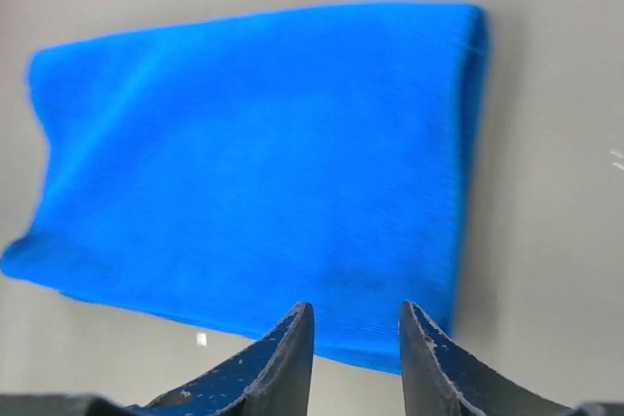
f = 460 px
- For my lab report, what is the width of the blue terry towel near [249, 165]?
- 6.8 in
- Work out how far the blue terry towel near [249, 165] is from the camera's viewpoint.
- 10.1 in
